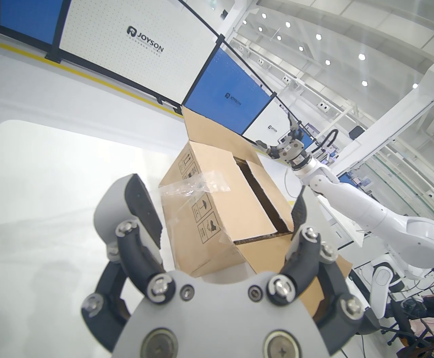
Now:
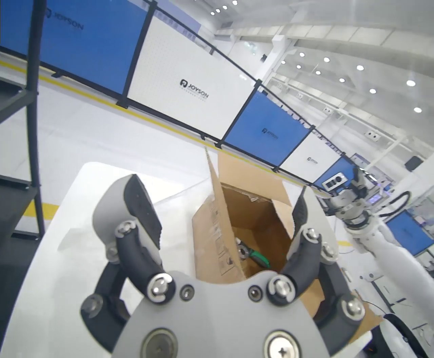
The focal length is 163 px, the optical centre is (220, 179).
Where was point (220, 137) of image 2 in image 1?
[180, 102]
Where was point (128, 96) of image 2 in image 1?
[60, 47]
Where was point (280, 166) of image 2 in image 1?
[243, 134]
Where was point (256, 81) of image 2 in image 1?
[218, 36]
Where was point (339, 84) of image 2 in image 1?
[298, 53]
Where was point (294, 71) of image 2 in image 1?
[255, 34]
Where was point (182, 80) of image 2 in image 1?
[130, 28]
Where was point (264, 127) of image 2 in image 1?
[227, 91]
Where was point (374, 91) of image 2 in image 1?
[329, 63]
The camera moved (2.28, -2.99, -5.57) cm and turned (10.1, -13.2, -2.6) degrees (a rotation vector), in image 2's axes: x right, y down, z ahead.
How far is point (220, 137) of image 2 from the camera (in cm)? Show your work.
Match in image 1: (180, 102)
Lens distortion: small
Without the rotation = (180, 102) rotated by (-10.1, 13.2, 2.6) degrees = (222, 136)
Disparity in x = 222 - 220 = 2 px, too small to triangulate
Depth by eye ≈ 269.3 cm
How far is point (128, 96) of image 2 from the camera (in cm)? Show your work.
Match in image 1: (60, 47)
Lens distortion: too large to triangulate
Depth by eye ≈ 202.9 cm
